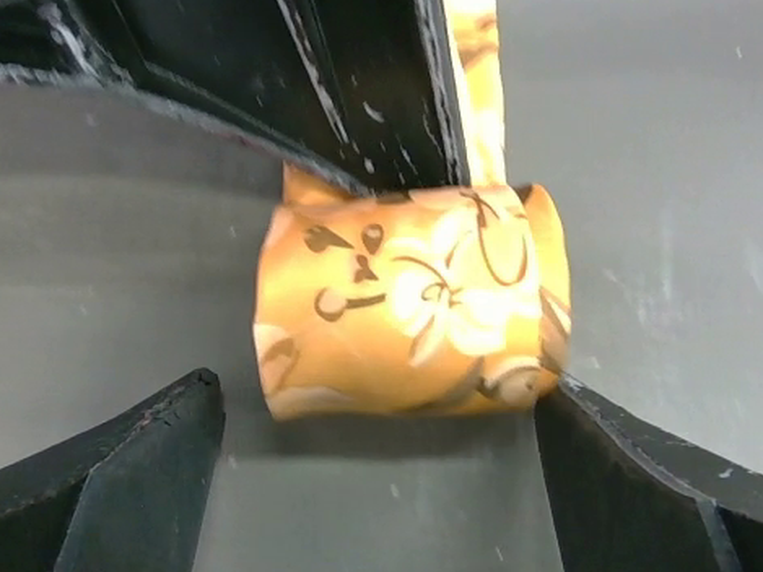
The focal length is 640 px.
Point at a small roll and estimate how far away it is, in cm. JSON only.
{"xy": [418, 303], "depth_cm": 11.5}
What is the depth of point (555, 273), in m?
0.118
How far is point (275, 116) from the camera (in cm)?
12.7
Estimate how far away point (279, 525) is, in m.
0.144
